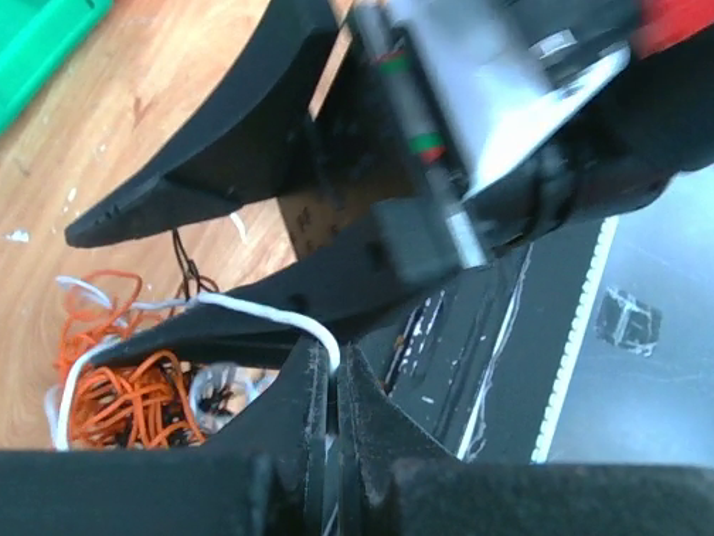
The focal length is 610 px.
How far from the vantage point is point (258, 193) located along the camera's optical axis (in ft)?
0.75

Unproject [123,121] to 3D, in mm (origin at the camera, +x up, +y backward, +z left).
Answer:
(100, -414, 160)

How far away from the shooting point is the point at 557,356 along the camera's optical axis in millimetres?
472

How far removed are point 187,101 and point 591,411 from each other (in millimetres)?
378

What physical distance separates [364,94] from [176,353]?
10.0 cm

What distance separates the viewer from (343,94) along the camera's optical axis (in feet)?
0.59

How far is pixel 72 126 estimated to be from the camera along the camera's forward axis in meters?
0.40

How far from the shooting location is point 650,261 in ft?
1.70

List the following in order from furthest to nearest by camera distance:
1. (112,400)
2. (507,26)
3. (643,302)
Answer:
1. (643,302)
2. (112,400)
3. (507,26)

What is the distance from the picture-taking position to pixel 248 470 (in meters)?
0.04

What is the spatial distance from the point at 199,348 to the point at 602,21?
14.3cm

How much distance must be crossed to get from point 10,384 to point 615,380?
0.43m

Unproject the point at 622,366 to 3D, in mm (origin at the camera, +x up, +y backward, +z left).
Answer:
(-78, -487, -209)

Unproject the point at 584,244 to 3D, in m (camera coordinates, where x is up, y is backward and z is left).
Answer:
(0.019, -0.502, -0.184)

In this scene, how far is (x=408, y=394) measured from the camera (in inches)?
17.08

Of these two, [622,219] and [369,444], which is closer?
[369,444]

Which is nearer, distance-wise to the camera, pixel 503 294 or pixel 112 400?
pixel 112 400

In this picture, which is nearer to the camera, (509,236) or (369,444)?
(369,444)

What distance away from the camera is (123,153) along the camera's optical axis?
0.41 metres

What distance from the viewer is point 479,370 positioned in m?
0.45

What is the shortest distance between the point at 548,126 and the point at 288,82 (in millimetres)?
72

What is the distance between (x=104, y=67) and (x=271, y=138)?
283 mm

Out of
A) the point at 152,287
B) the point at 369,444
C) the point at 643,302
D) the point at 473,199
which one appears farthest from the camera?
the point at 643,302
